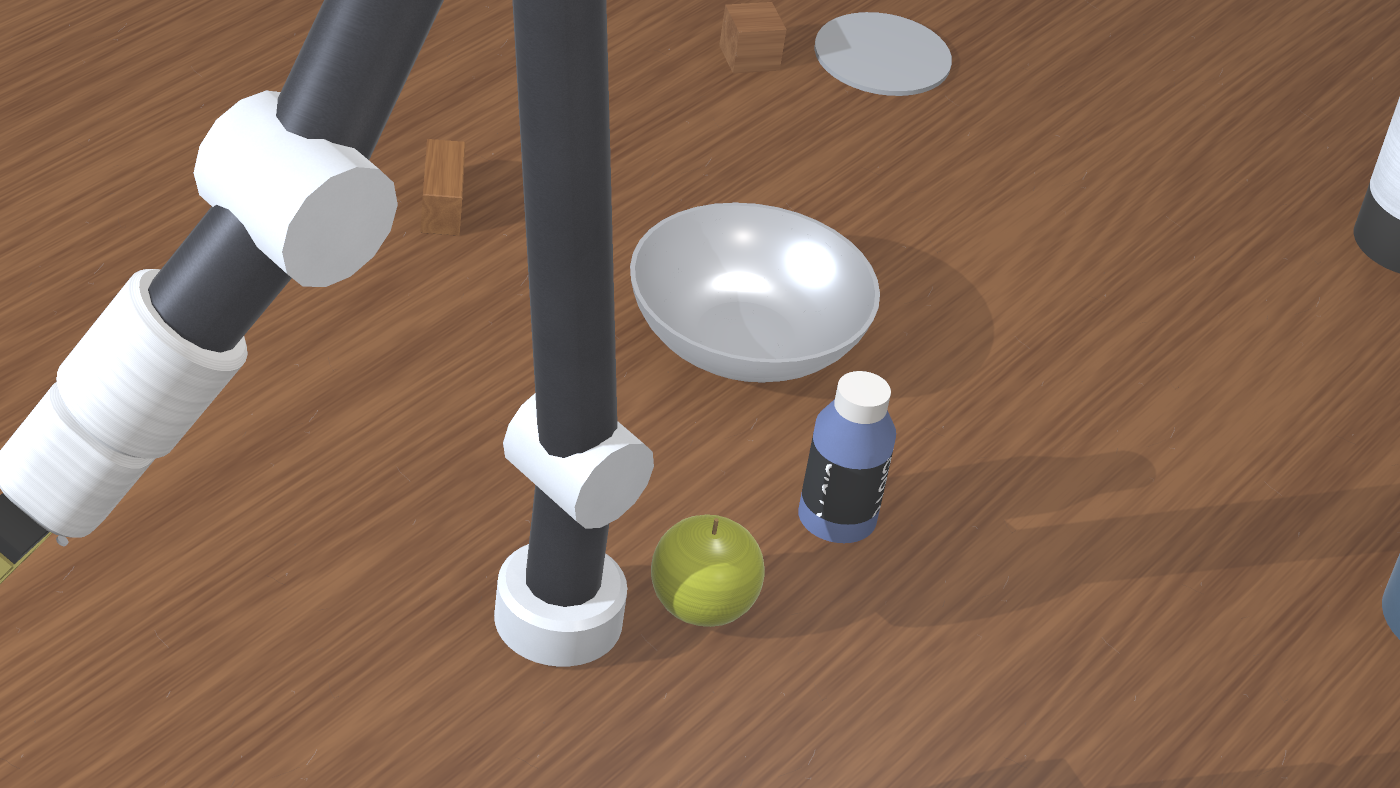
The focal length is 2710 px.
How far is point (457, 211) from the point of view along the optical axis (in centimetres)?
171.9

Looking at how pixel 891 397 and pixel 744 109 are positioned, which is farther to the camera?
pixel 744 109

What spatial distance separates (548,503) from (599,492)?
0.119ft

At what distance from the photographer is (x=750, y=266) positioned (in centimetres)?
172.2

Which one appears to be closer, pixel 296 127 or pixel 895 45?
pixel 296 127

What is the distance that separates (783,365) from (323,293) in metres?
0.293

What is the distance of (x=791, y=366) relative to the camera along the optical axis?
161.0cm

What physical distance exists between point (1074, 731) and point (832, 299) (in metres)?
0.354

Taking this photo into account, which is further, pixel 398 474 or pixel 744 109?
pixel 744 109

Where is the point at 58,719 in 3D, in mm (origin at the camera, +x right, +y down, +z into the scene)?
(-330, 167, 1395)

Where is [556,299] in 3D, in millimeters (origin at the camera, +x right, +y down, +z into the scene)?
(-68, -45, 1293)

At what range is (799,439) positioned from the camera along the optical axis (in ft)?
5.332

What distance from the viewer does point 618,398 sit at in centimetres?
163.3

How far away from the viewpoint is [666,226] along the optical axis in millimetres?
1694

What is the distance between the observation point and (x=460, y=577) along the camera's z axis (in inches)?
59.25

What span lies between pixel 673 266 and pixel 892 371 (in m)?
0.152

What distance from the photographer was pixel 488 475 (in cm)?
156.9
